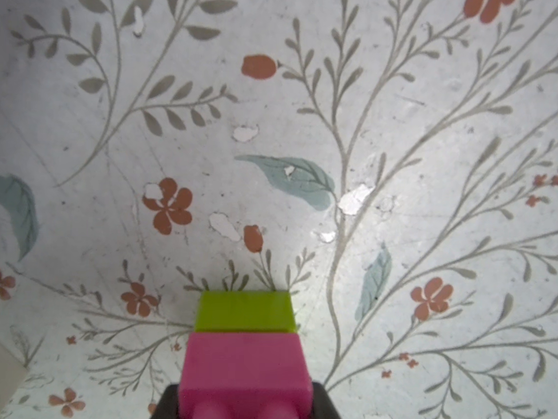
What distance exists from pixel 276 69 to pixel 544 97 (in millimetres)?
75

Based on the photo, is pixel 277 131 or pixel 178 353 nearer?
pixel 277 131

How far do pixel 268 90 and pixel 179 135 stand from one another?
27 millimetres

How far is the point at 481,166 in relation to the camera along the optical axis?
0.342ft

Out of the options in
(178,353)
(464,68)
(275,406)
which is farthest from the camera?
(178,353)

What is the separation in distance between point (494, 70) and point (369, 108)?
34mm

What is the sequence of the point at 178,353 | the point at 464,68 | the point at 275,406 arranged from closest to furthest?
1. the point at 275,406
2. the point at 464,68
3. the point at 178,353

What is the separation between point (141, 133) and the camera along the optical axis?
0.304ft

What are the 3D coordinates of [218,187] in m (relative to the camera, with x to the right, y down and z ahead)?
(-0.019, -0.006, 0.100)

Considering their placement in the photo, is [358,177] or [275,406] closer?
[275,406]

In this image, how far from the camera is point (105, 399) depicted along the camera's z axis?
124 mm

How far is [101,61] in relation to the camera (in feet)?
0.282

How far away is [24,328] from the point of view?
112mm

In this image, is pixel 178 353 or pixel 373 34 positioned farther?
pixel 178 353

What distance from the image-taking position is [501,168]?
105 millimetres

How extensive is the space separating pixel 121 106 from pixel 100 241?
41 mm

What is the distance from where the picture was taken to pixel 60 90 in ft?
0.287

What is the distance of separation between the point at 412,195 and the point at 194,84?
71 mm

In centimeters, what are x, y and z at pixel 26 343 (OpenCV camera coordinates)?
(-9.2, 4.6, 11.4)

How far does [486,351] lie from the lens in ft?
0.424

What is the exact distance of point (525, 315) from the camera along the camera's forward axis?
0.125 m

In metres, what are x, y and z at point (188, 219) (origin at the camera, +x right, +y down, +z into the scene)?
(-0.029, 0.003, 0.102)

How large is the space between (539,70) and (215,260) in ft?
0.343
